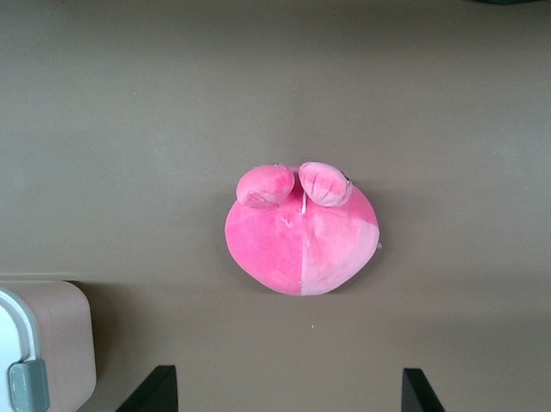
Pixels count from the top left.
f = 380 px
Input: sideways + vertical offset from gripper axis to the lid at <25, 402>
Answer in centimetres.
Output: left by 32.0 centimetres; down by 15.6 centimetres
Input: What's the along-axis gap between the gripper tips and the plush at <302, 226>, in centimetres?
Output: 26.8 centimetres
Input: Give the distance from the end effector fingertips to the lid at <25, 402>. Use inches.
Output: 17.2 inches
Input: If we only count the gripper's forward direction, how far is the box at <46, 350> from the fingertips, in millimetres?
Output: 285 millimetres
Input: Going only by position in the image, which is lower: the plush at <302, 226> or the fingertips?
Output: the fingertips
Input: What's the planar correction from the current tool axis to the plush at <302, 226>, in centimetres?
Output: left by 0.5 centimetres; up by 4.2 centimetres
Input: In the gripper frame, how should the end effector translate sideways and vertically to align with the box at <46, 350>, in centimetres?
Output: left by 31.4 centimetres; down by 10.8 centimetres
